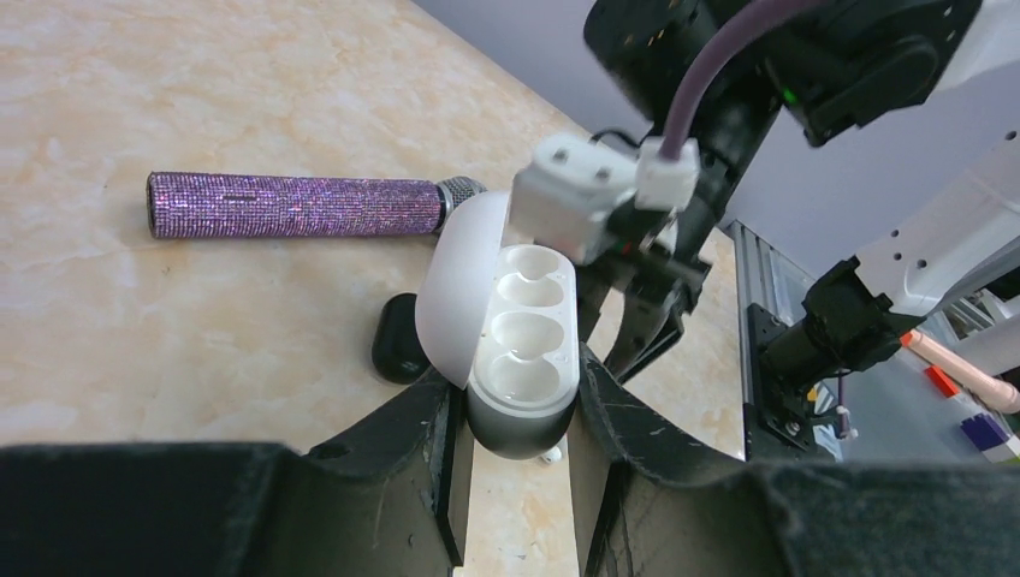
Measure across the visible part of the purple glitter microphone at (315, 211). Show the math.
Real size ~ 3.9 cm
Endpoints: (315, 178), (315, 237)
Apparent size = 237 - 178 = 59 px
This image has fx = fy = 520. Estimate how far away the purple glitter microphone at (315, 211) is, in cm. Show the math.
Distance from the camera = focal length * real size / apparent size = 520 * 3.9 / 59 = 34.4 cm
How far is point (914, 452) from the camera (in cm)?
63.1
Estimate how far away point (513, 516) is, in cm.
31.1
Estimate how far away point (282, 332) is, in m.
0.308
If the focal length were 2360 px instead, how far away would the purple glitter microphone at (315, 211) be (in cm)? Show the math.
Distance from the camera = focal length * real size / apparent size = 2360 * 3.9 / 59 = 156.0 cm
